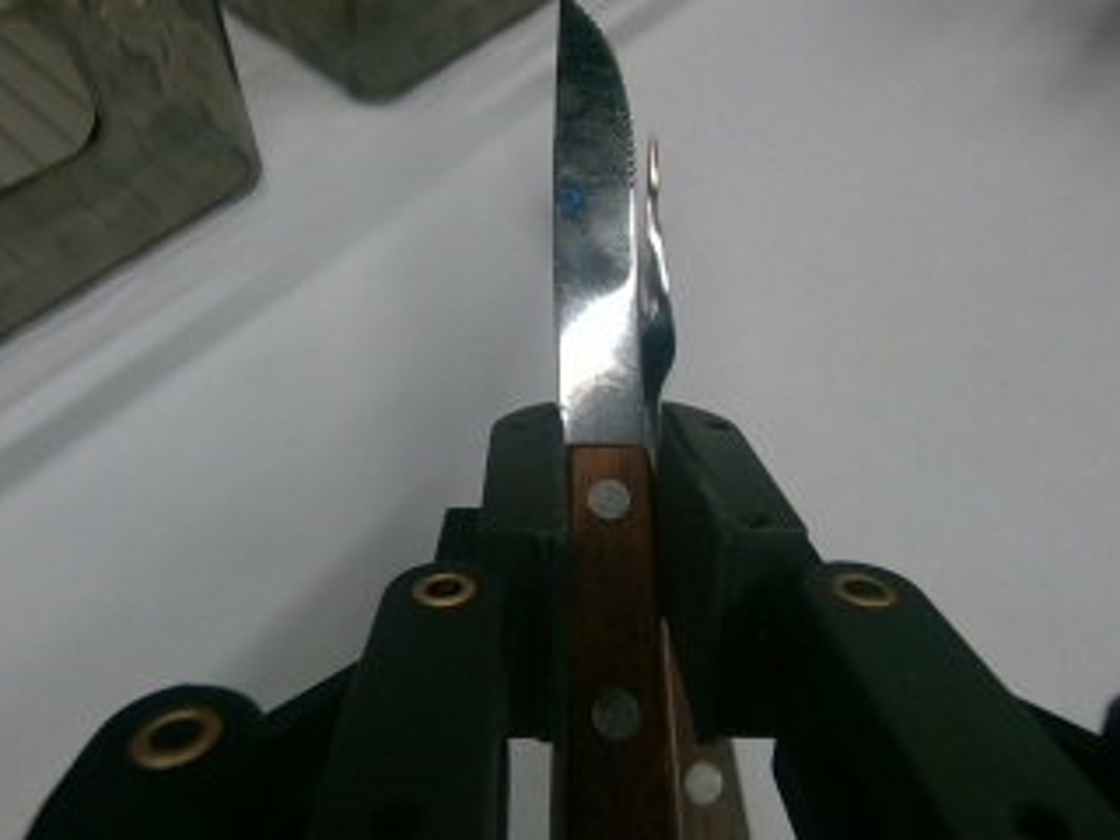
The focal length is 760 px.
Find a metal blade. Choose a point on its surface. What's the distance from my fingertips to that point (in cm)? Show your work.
Where the fingertips would meet: at (603, 469), depth ≈ 11.4 cm
Metal blade: at (603, 414), depth ≈ 9.9 cm
Ahead = object depth - fingertip depth = 9.9 - 11.4 = -1.5 cm
Right of the fingertips ≈ -0.1 cm
Down from the fingertips ≈ -0.8 cm
Total distance = √(ahead² + right² + down²) = √((-1.5)² + (-0.1)² + (-0.8)²) = 1.7 cm
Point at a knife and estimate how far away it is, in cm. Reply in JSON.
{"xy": [645, 782], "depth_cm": 8.1}
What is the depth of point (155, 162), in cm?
16.5
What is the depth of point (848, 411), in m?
0.17
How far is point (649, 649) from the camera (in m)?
0.09
